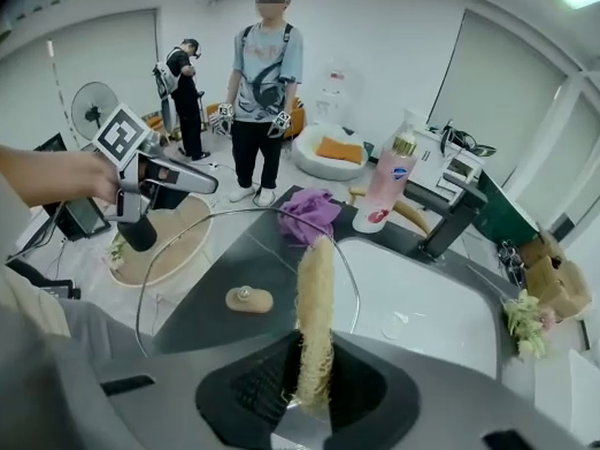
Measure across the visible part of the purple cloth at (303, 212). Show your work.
Actual size ≈ 10.4 cm
Edge pixels: (283, 206), (330, 221)
Size in pixels = √((330 - 283)² + (221 - 206)²) = 49 px
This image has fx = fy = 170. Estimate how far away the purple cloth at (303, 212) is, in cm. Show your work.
Distance from the camera = focal length × actual size / size in pixels = 170 × 10.4 / 49 = 36.1 cm
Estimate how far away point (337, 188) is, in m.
1.973
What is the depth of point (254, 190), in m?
1.760
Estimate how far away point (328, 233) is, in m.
0.358
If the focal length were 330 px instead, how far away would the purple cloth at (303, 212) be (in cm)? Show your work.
Distance from the camera = focal length × actual size / size in pixels = 330 × 10.4 / 49 = 70.0 cm
